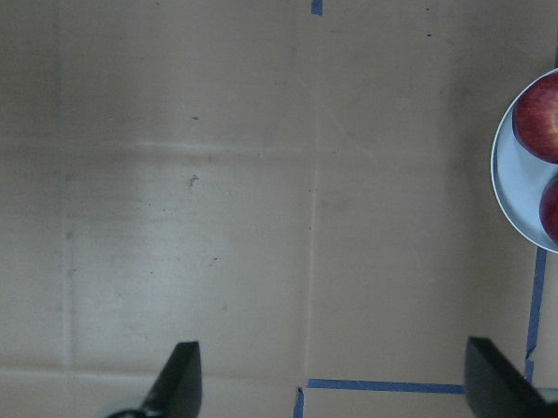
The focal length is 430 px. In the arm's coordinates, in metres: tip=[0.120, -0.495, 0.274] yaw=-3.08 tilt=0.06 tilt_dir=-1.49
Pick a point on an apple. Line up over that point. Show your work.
Apple: at (554, 111)
Where the gripper would land: (313, 240)
Offset right in the image ≈ 0.195 m
Offset up in the image ≈ 0.112 m
Image right, in the arm's axes = (cos(yaw), sin(yaw)) = (cos(-3.08), sin(-3.08)) = (-0.998, -0.062)
Image up, in the arm's axes = (-sin(yaw), cos(yaw)) = (0.062, -0.998)
Move = offset right * image right + offset up * image up = 0.195 * (-0.998, -0.062) + 0.112 * (0.062, -0.998) = (-0.188, -0.124) m
Target = tip + move = (0.120, -0.495) + (-0.188, -0.124) = (-0.068, -0.619) m
Distance to move = sqrt((-0.188)^2 + (-0.124)^2) = 0.225 m
Lined up before the move (within 0.02 m)? 0.225 >= 0.02, so no
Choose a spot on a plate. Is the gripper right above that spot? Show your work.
Plate: at (522, 177)
Where the gripper would land: (313, 240)
Offset right in the image ≈ 0.203 m
Offset up in the image ≈ 0.060 m
Image right, in the arm's axes = (cos(yaw), sin(yaw)) = (cos(-3.08), sin(-3.08)) = (-0.998, -0.062)
Image up, in the arm's axes = (-sin(yaw), cos(yaw)) = (0.062, -0.998)
Move = offset right * image right + offset up * image up = 0.203 * (-0.998, -0.062) + 0.060 * (0.062, -0.998) = (-0.199, -0.072) m
Target = tip + move = (0.120, -0.495) + (-0.199, -0.072) = (-0.079, -0.567) m
Distance to move = sqrt((-0.199)^2 + (-0.072)^2) = 0.212 m
Lined up (within 0.02 m)? 0.212 >= 0.02, so no
